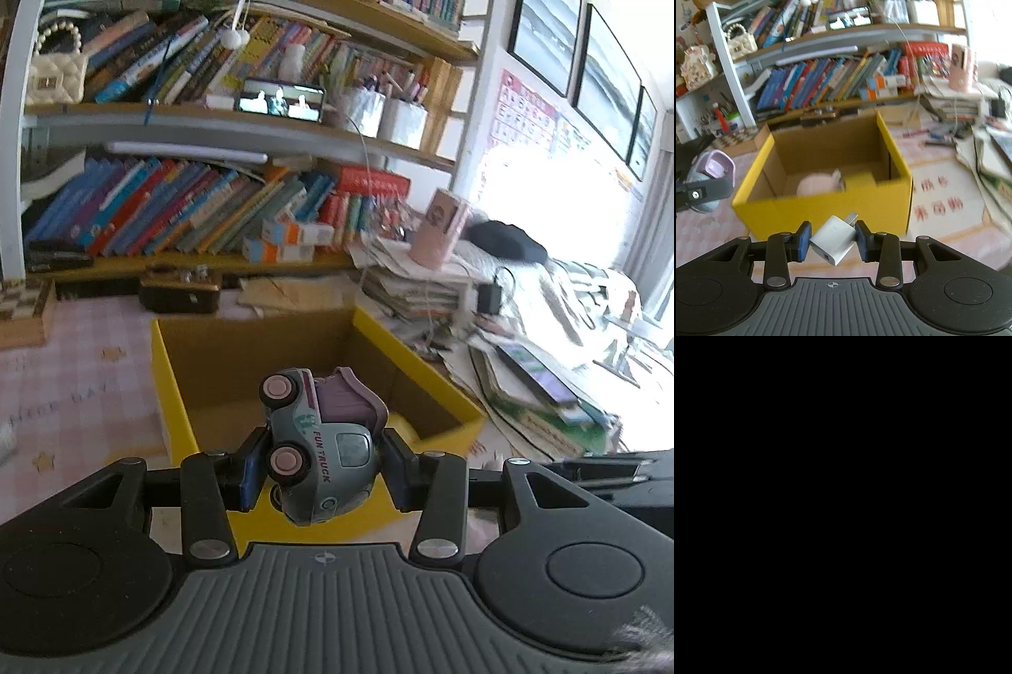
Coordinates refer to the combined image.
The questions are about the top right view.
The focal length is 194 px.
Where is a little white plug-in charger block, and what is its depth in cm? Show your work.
Location: (833, 239)
Edges: (824, 223), (852, 246)
Span in the image = √((852 − 824)² + (246 − 223)²) = 36 px
Actual span ≈ 2.4 cm
Depth = focal length × actual span ÷ span in the image = 194 × 2.4 ÷ 36 = 12.9 cm
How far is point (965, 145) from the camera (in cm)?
38.7
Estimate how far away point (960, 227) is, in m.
0.262
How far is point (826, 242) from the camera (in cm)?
11.8
